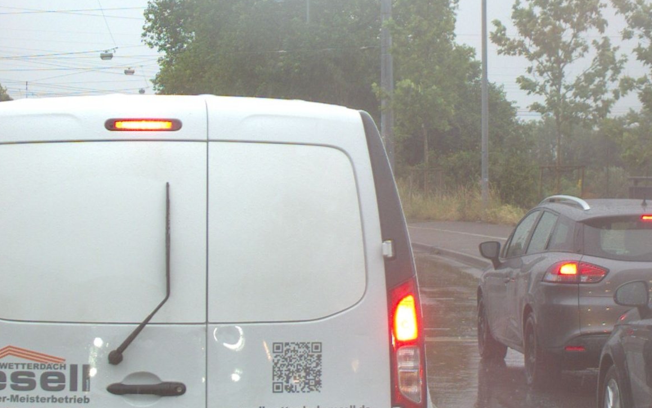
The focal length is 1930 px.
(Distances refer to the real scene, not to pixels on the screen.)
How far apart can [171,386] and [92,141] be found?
77 centimetres

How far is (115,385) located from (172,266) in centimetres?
39

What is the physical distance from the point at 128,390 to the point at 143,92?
886 millimetres

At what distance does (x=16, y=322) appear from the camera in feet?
18.8

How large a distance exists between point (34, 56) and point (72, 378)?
96 centimetres

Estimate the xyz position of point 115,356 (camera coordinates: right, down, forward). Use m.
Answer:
(-0.63, 0.45, 5.76)

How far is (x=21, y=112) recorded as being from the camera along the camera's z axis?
576 centimetres

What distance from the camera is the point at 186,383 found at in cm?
576

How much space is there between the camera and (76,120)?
19.2ft

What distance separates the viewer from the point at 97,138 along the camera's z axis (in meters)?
5.84

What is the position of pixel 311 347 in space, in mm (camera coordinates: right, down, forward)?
(-44, 429, 5811)

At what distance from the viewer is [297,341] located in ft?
19.0

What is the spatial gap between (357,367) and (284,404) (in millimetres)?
246

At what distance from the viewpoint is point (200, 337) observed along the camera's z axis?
5.75 metres

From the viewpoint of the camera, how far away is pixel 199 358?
5.74 metres

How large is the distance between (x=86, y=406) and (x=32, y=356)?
22 cm

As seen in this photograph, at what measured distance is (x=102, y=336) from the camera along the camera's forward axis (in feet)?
18.8

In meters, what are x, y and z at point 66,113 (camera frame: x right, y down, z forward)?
(-0.79, -0.27, 5.84)
